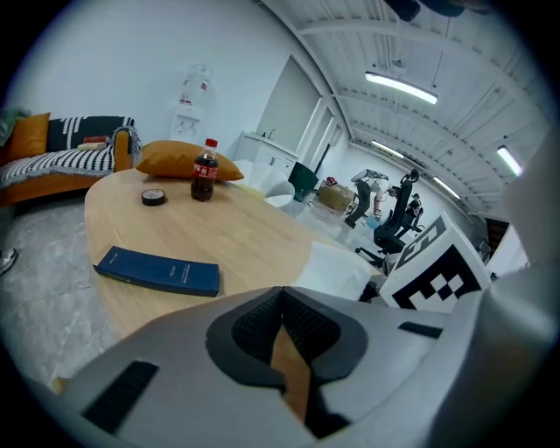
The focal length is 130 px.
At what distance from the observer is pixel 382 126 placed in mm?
2673

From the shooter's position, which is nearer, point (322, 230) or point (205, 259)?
point (205, 259)

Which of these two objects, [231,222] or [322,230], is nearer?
[231,222]

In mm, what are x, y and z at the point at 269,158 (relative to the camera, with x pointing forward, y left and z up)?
(1802, 148, 949)

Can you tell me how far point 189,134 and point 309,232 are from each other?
148.4 centimetres

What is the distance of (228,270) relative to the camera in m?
0.190

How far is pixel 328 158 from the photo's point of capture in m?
4.214

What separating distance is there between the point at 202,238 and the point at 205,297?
115mm

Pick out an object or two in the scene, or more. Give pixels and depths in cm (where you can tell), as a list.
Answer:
- dark soda bottle (204,172): 27.8 cm
- flat blue box (157,271)
- tape roll (154,197)

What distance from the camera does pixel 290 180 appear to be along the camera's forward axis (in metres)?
2.645

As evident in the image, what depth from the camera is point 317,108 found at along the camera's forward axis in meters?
2.568

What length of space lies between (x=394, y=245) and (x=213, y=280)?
1.510 meters

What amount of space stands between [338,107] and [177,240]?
4.675m

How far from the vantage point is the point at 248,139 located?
5.407 feet

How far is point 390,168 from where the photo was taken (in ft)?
12.152

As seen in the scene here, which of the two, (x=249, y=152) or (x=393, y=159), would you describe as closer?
(x=249, y=152)

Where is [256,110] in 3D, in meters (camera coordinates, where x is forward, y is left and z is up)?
(1.605, 0.349, 1.699)

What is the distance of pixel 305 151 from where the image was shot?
122.70 inches
